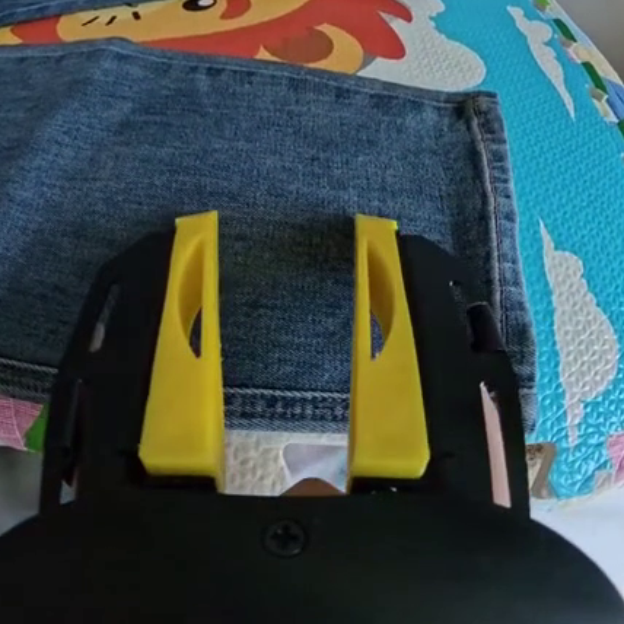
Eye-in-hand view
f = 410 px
How much more remote from the camera is pixel (53, 38) than pixel (232, 143)? (Unit: inches)
1.8 in, approximately.
Quick one: depth of pixel (35, 2)? (Unit: inches)
Roughly 11.3 in from the viewpoint.
Can you tell how far pixel (51, 31) is from the camera? (Unit: inches)
Depth: 10.9 in.
From where this photo was taken, how far away is pixel (303, 102)? (Unit: inches)
Close to 9.7 in.
Checking: how far is pixel (309, 184) from my camera right now? (Unit: inches)
About 8.8 in from the camera.
Checking: how far is pixel (509, 223) from my camera right now? (Unit: inches)
8.7 in, roughly.
